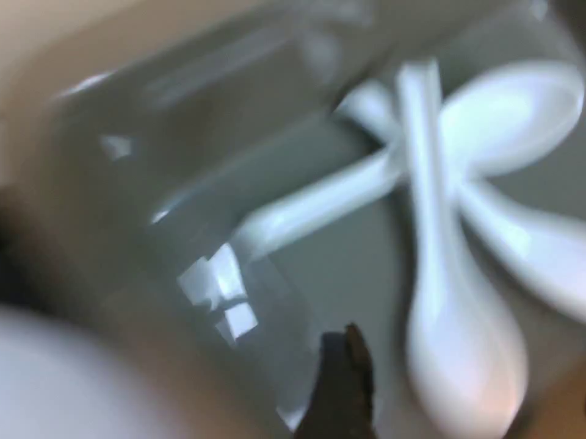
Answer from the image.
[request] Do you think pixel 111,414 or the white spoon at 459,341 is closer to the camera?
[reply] pixel 111,414
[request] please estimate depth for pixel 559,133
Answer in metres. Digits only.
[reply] 0.270
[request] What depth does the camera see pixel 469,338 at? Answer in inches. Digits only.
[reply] 9.5
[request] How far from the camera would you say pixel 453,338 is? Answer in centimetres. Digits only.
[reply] 24.0
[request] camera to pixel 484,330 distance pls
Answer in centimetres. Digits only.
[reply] 24.4
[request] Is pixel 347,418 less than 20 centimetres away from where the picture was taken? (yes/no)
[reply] Yes
